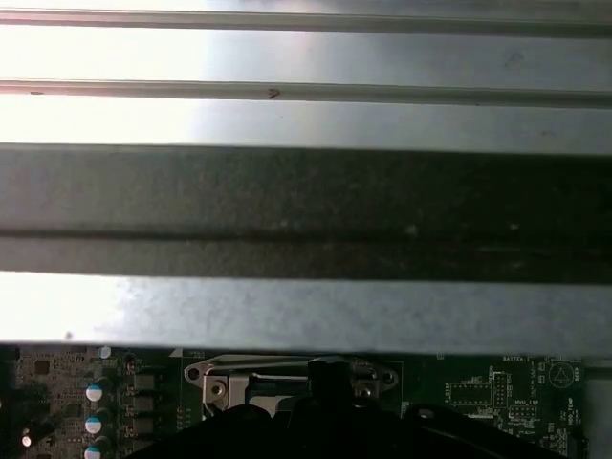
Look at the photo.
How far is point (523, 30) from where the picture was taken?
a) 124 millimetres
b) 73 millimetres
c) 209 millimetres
c) 209 millimetres
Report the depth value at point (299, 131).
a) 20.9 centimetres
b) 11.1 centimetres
a) 20.9 centimetres
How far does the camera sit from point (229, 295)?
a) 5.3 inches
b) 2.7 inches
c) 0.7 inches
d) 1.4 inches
d) 1.4 inches
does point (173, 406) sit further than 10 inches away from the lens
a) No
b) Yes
a) No
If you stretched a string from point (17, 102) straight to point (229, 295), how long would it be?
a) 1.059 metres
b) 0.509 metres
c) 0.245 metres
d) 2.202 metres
c) 0.245 metres
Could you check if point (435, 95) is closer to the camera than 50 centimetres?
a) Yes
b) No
a) Yes
